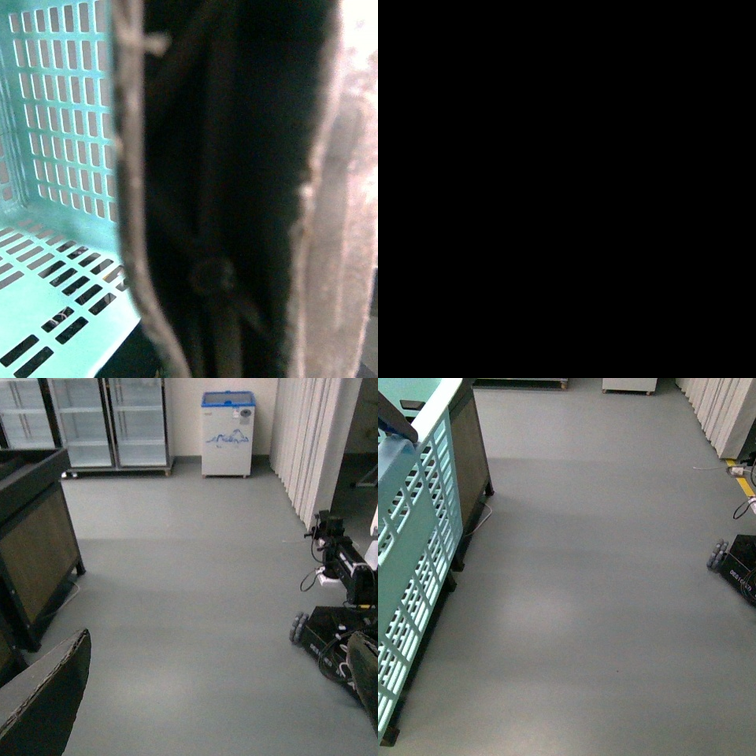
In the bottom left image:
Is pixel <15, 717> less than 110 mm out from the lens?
Yep.

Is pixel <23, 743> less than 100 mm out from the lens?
Yep.

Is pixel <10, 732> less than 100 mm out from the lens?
Yep.

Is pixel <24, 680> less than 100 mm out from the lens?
Yep.

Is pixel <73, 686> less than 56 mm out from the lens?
Nope.

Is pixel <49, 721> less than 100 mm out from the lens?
Yep.

